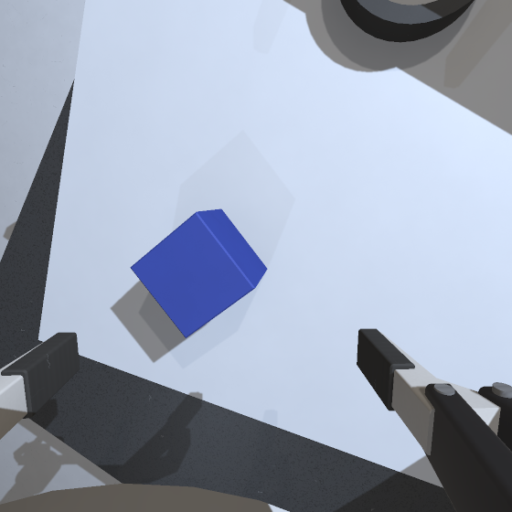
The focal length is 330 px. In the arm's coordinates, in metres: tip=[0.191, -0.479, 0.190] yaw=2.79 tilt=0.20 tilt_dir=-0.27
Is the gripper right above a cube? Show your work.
Cube: pixel (200, 270)
Where the gripper would land: (268, 269)
Offset right in the image: about -0.036 m
Offset up in the image: about 0.011 m
Image right, in the arm's axes = (cos(yaw), sin(yaw)) = (cos(2.79), sin(2.79)) = (-0.939, 0.344)
Image up, in the arm's axes = (-sin(yaw), cos(yaw)) = (-0.344, -0.939)
Move = offset right * image right + offset up * image up = -0.036 * (-0.939, 0.344) + 0.011 * (-0.344, -0.939) = (0.030, -0.023) m
New position = tip + move = (0.191, -0.479) + (0.030, -0.023) = (0.221, -0.502) m
Distance to move = sqrt(0.030^2 + (-0.023)^2) = 0.038 m
Lined up (within 0.02 m)? 0.038 >= 0.02, so no
